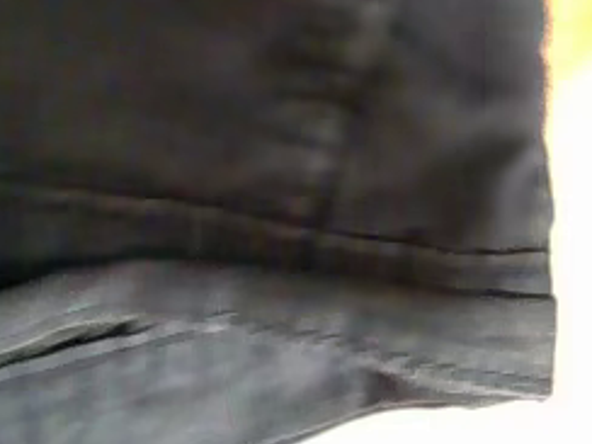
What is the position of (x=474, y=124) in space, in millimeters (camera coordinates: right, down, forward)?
(30, -16, 130)

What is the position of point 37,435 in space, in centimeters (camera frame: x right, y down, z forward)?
(-4.6, 3.8, 14.4)

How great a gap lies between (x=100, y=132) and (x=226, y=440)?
0.207ft

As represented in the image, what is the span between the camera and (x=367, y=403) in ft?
0.500

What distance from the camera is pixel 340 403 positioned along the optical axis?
0.497 feet

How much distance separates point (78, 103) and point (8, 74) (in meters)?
0.012

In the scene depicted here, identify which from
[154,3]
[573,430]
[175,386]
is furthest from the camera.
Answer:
[573,430]

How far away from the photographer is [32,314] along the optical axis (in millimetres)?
131

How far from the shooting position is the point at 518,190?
0.131 meters

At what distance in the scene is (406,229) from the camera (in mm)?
130

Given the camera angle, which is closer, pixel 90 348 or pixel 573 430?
pixel 90 348

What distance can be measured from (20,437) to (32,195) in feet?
0.150

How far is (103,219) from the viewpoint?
0.130 m

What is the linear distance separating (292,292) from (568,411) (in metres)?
0.073

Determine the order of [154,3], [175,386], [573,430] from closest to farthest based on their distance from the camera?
[154,3], [175,386], [573,430]

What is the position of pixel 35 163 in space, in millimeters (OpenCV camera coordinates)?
(-42, -10, 127)

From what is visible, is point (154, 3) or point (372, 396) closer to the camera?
point (154, 3)

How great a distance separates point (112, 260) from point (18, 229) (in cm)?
1.6

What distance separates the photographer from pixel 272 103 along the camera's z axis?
12.9 cm

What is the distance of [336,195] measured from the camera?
131 mm

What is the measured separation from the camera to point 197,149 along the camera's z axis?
0.130 meters

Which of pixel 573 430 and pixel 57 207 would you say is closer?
pixel 57 207

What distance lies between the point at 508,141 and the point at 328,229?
0.110 ft
